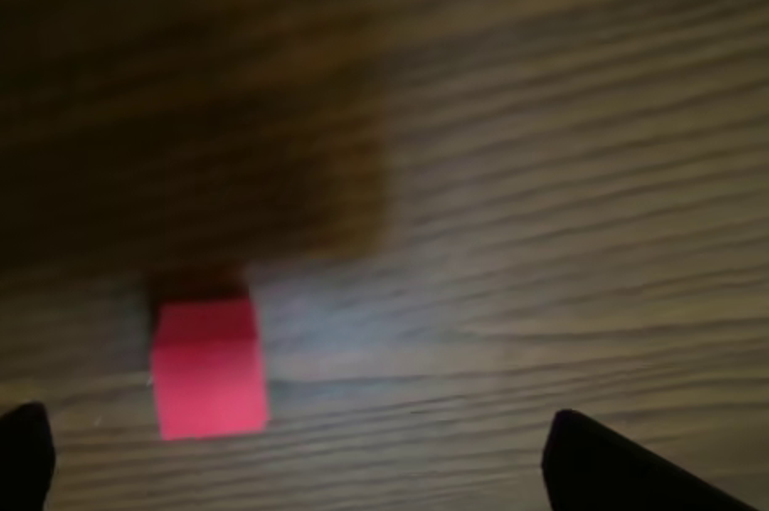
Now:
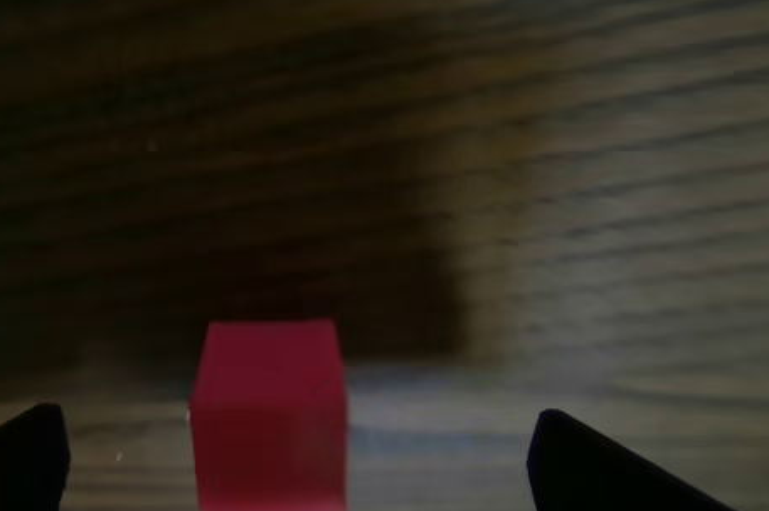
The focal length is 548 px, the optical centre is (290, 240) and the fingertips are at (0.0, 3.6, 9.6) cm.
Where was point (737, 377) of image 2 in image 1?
[551, 319]
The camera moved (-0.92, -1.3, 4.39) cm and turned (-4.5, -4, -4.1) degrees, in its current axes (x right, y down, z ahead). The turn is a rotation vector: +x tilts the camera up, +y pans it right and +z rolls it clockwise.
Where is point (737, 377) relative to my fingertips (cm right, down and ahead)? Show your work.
Same point in image 1: (551, 319)
Lens distortion: small
With the camera's turn undone = (551, 319) rotated by (4.5, 4, 4.1) degrees = (592, 298)
Shift in x = 592 − 737 = -145 px
Pixels from centre = 592 − 290 = 302 px
Depth = (focal length × move right − pixels from centre × move ahead) ÷ shift = (548 × (-0.92) − 302 × 4.39) ÷ (-145) = (-504.16 − 1325.78) ÷ (-145) = -1829.94 ÷ (-145) = 12.6 cm
Right of the camera = (x − centre x) × depth ÷ focal length = (737 − 290) × 12.6 ÷ 548 = 10.3 cm
Down from the camera = (y − centre y) × depth ÷ focal length = (377 − 240) × 12.6 ÷ 548 = 3.1 cm
Offset = (right, down, depth) − fingertips = (10.3, 3.1, 12.6) − (0.0, 3.6, 9.6) = (10.3, -0.5, 3.0) cm
Would closing now pinch that exact spot? no
